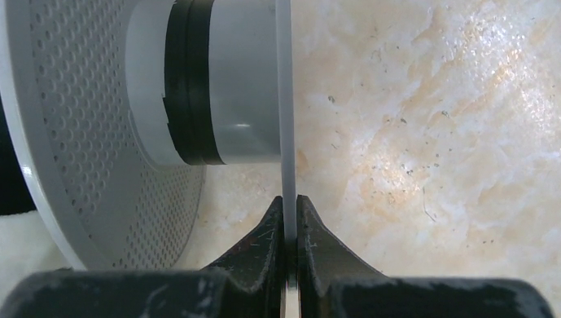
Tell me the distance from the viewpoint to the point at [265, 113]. about 15.5 cm
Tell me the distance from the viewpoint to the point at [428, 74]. about 24.4 cm
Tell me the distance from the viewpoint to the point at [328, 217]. about 30.0 cm
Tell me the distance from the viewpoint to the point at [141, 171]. about 15.9 cm
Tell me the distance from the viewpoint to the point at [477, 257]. about 27.2 cm
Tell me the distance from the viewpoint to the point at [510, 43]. about 22.3 cm
